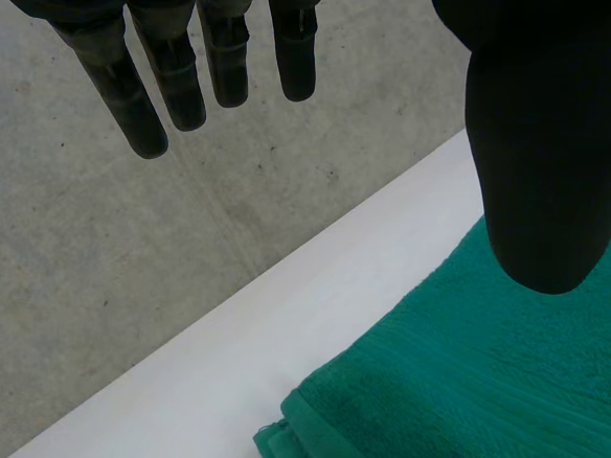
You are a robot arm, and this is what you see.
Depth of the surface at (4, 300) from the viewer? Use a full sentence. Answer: The surface at (4, 300) lies at roughly 53.2 cm from the camera.
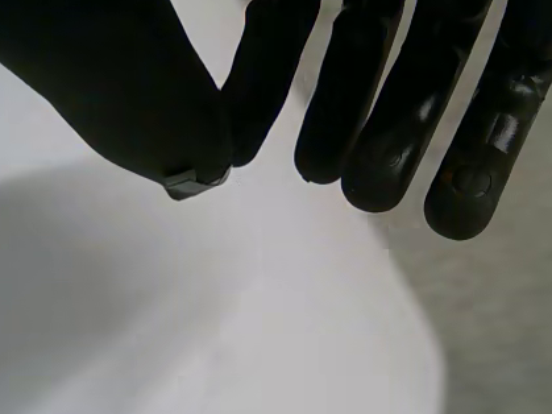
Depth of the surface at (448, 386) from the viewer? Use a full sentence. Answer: The surface at (448, 386) lies at roughly 65.8 cm from the camera.
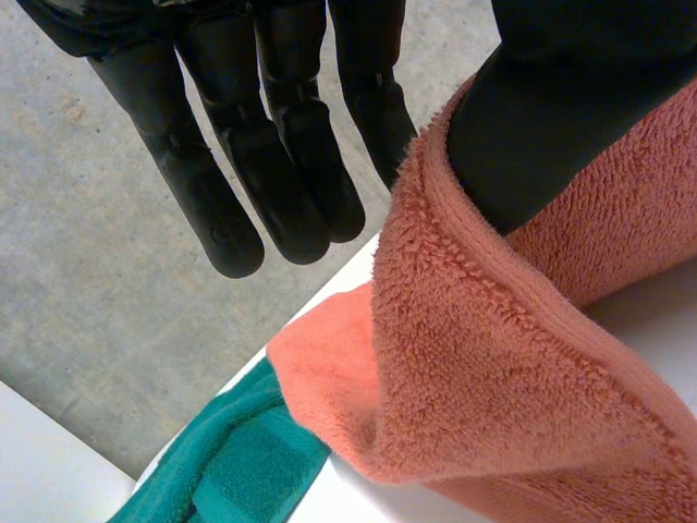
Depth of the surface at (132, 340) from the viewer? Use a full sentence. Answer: The surface at (132, 340) lies at roughly 60.8 cm from the camera.
